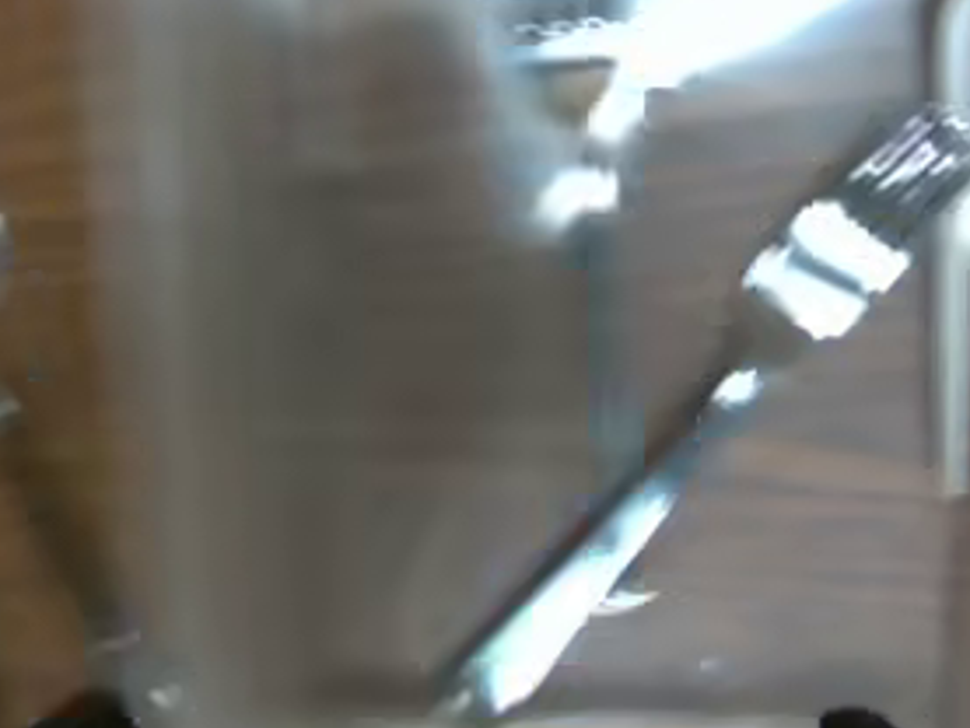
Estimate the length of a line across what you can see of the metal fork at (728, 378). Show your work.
Real size ≈ 19.5 cm
Endpoints: (442, 704), (960, 115)
Size in the image = √((960 - 442)² + (704 - 115)²) = 784 px
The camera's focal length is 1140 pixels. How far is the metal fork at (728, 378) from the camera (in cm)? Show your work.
Depth = focal length · real size / size in the image = 1140 · 19.5 / 784 = 28.4 cm
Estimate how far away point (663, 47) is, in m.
0.263
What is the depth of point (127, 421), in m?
0.285
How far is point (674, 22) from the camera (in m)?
0.262
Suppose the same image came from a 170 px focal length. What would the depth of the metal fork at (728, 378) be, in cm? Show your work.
Depth = focal length · real size / size in the image = 170 · 19.5 / 784 = 4.2 cm
